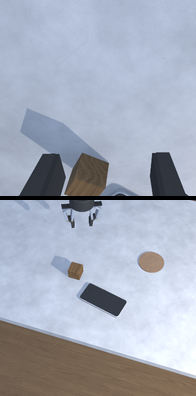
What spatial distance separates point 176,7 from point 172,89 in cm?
7.5

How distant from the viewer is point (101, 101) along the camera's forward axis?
0.205m

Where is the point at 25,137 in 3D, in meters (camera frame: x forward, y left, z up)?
(0.252, 0.091, -0.051)

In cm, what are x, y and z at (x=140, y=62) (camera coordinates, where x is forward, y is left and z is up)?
(17.5, -4.0, 3.4)

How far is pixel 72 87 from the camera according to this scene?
0.202 m

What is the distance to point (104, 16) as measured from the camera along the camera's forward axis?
0.526 ft

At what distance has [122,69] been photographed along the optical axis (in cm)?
18.2

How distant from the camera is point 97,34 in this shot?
169 millimetres

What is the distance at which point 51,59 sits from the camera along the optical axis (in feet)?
0.620

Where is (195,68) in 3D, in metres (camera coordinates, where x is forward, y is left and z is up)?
(0.168, -0.092, 0.028)

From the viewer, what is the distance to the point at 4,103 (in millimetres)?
227

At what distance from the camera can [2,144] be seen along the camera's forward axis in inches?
10.42

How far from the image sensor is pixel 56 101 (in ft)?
0.702
